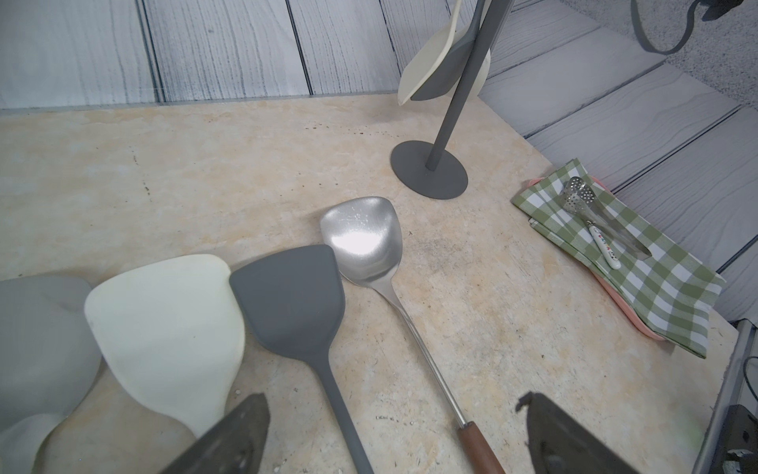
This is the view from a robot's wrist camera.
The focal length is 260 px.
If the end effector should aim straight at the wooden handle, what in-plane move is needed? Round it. Shift it 0.07 m to the right and 0.15 m down.
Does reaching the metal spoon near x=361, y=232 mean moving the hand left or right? From what I can see, left.
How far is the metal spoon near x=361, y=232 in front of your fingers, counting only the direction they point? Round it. I'd say 0.21 m.
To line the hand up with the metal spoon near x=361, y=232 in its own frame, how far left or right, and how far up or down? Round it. To center the metal spoon near x=361, y=232 on the tool axis, the gripper moves 0.03 m to the left and 0.03 m down.
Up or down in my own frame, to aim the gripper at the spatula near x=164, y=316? In the gripper's own frame, the vertical direction toward the spatula near x=164, y=316 is down.
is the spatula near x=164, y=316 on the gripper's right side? no
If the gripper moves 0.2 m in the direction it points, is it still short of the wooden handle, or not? no
